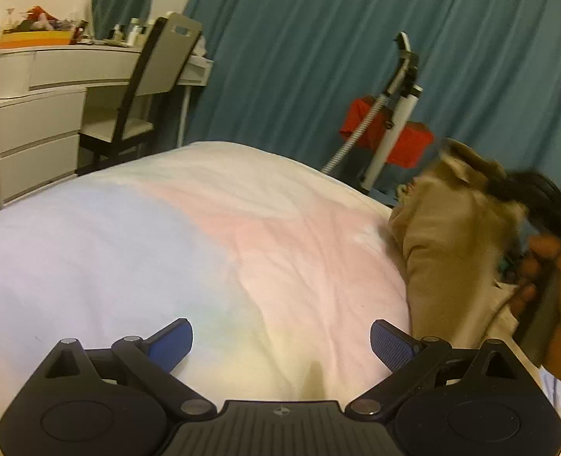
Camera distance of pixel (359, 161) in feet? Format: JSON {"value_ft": 4}
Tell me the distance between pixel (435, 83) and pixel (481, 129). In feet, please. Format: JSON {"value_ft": 1}
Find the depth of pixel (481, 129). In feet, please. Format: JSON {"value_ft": 4}
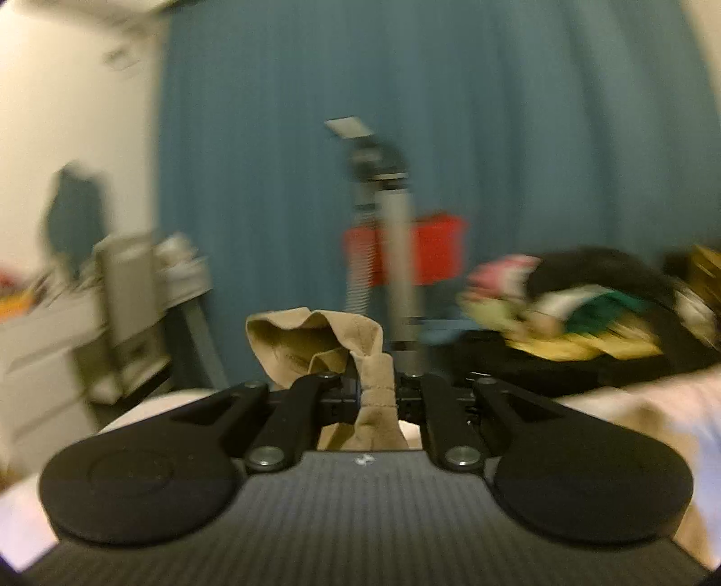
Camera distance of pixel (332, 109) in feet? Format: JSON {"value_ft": 4}
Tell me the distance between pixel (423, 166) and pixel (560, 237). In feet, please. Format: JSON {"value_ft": 2}
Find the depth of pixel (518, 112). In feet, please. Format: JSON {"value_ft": 3}
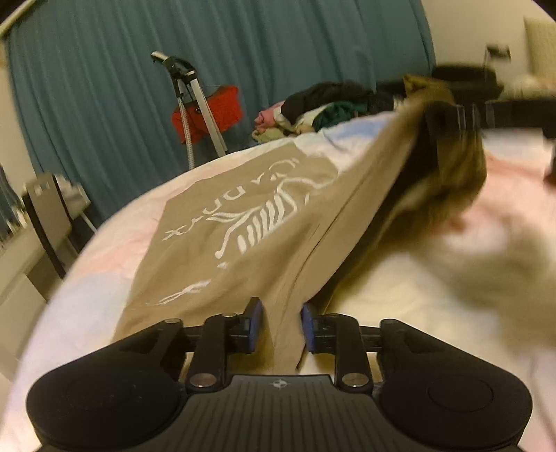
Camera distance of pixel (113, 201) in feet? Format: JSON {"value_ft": 5}
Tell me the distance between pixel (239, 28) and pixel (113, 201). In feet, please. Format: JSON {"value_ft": 4}
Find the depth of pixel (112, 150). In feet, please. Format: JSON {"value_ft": 4}
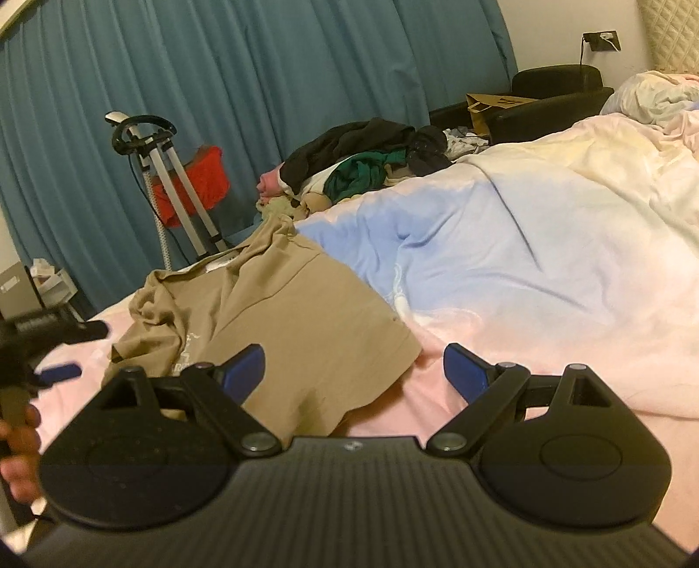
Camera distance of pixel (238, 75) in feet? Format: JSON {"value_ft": 4}
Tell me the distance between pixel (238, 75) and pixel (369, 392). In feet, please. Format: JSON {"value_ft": 5}
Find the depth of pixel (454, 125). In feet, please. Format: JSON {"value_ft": 4}
